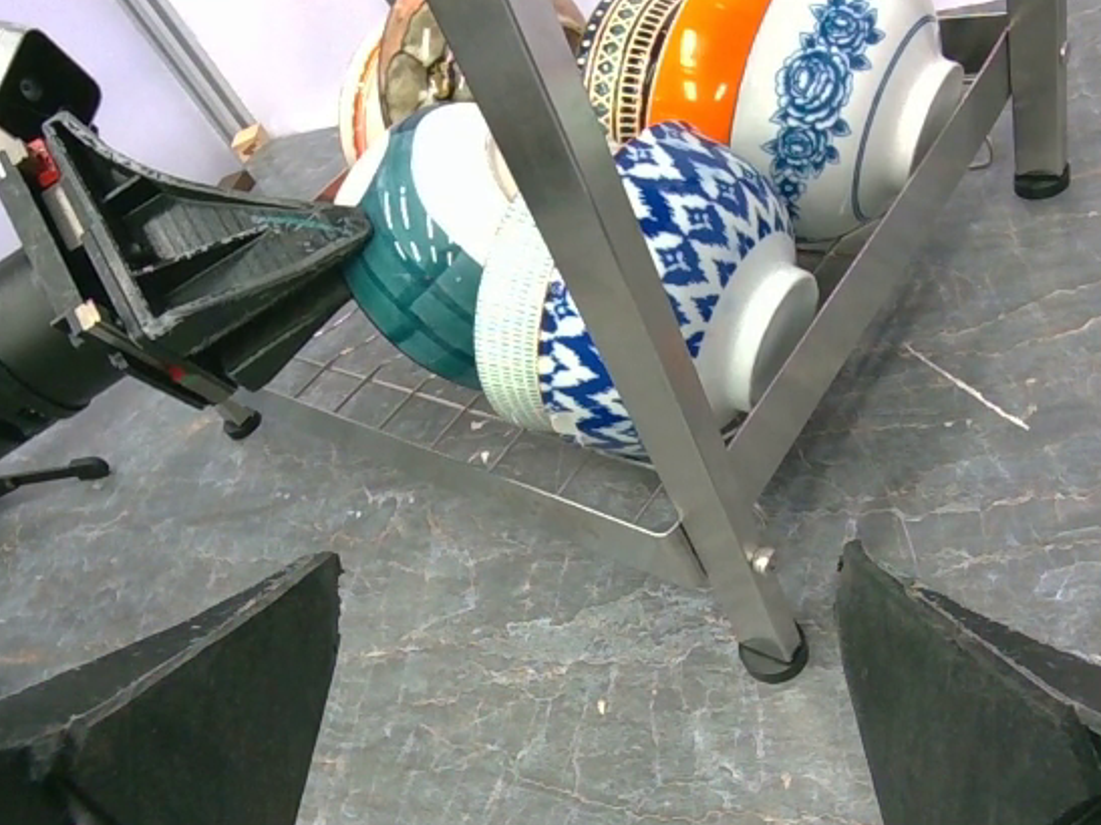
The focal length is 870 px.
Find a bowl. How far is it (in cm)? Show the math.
Position in the image: (431, 188)
Edges: (397, 346), (442, 105)
Size in pixels = sqrt((442 - 397)^2 + (346 - 105)^2) = 245 px
Physical size: about 8.8 cm
Depth = focal length * physical size / size in pixels = 870 * 8.8 / 245 = 31.2 cm
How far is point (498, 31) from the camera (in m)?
0.162
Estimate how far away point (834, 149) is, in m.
0.304
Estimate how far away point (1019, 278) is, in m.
0.368
